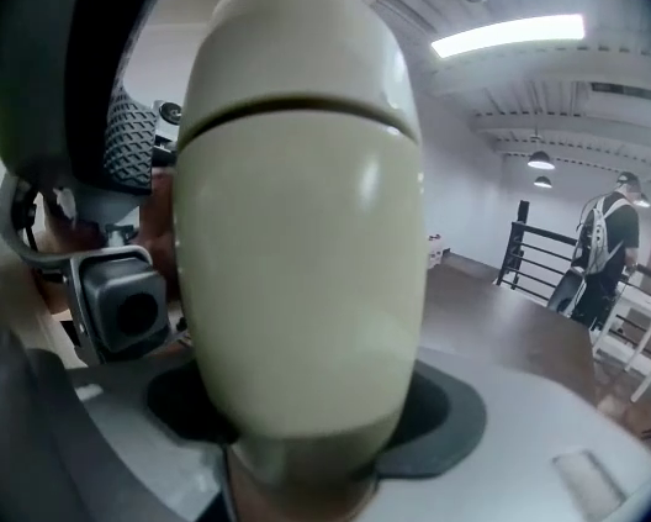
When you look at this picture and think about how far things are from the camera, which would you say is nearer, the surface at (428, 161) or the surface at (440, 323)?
the surface at (440, 323)
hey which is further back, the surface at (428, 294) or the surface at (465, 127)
the surface at (465, 127)
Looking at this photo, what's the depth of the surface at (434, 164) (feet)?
approx. 7.8 ft
